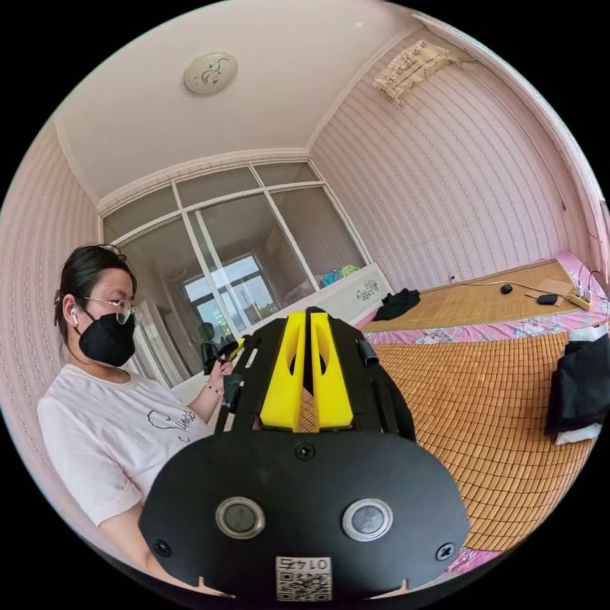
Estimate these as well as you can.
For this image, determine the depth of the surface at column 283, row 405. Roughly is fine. approximately 6 cm
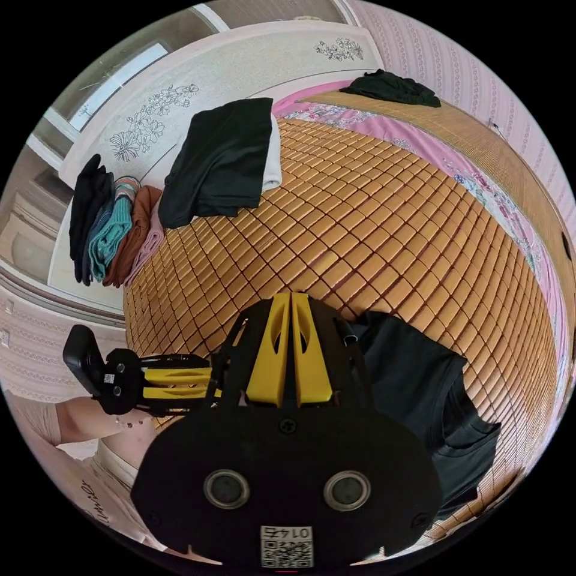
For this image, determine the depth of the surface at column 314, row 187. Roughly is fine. approximately 25 cm
